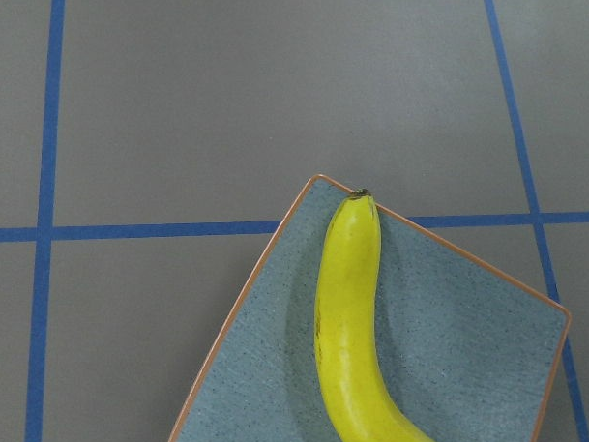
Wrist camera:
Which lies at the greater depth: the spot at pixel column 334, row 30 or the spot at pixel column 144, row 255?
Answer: The spot at pixel column 334, row 30.
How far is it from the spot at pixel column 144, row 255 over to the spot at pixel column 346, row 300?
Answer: About 6.1 inches.
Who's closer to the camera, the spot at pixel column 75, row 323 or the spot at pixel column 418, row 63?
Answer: The spot at pixel column 75, row 323.
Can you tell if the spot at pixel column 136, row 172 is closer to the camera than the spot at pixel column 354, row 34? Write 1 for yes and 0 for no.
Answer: 1
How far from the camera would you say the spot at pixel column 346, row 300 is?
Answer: About 11.1 inches.
